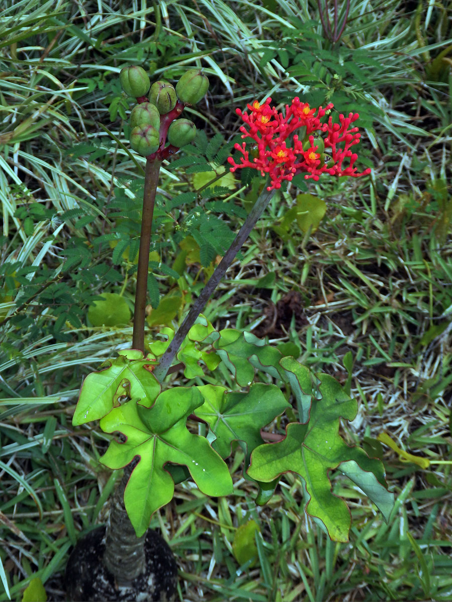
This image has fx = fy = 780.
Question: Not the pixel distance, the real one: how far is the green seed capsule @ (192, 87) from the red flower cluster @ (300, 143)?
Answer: 93 mm

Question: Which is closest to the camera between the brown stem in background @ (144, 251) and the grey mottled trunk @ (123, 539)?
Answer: the brown stem in background

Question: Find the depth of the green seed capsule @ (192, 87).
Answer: 545 mm

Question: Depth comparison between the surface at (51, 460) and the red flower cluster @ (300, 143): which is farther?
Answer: the surface at (51, 460)

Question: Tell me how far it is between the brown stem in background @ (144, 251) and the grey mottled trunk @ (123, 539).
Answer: 272 mm

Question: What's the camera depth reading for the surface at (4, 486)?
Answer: 858 mm

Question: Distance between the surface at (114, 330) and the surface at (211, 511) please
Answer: 236 mm

